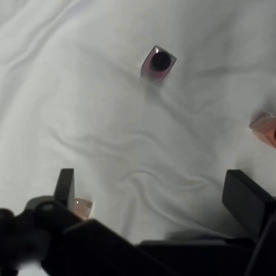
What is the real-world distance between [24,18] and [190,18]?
19.4 cm

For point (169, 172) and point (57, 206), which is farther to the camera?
point (169, 172)

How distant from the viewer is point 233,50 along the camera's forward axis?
33.2 centimetres

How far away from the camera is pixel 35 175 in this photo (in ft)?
1.194

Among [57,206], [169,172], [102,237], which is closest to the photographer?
[102,237]

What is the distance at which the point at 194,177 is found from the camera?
36.1 cm

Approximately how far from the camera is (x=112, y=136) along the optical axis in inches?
13.84

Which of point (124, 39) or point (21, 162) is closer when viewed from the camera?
point (124, 39)

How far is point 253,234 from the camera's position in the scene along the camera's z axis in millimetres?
142

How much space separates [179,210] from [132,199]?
0.061 metres

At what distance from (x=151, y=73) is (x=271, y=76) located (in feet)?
0.428

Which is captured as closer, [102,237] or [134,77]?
[102,237]

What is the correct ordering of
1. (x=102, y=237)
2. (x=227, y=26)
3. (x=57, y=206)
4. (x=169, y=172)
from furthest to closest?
(x=169, y=172) > (x=227, y=26) > (x=57, y=206) > (x=102, y=237)

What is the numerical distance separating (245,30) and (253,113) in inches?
3.64

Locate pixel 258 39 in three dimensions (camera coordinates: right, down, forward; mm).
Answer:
(129, -107, 329)

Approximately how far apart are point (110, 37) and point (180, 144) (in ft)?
0.501

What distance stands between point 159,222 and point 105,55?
22.3 centimetres

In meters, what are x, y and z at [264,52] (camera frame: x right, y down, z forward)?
(0.136, -0.093, 0.332)

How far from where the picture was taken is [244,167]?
1.178 feet

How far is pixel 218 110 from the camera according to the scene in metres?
0.345

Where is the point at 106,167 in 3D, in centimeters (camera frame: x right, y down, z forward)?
(-4.1, 3.8, 36.0)

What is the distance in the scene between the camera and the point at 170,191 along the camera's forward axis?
1.195 feet

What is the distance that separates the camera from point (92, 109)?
0.346 metres
